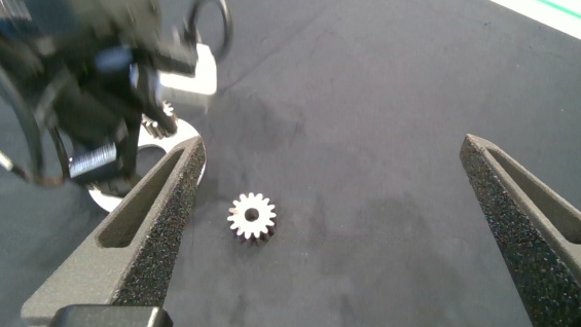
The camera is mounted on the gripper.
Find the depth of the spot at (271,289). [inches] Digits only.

13.7

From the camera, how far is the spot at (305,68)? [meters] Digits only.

0.494

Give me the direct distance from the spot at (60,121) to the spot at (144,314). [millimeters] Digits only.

239

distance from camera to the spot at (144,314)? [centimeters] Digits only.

6.4

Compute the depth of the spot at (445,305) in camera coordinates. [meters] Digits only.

0.340

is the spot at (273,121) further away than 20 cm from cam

Yes

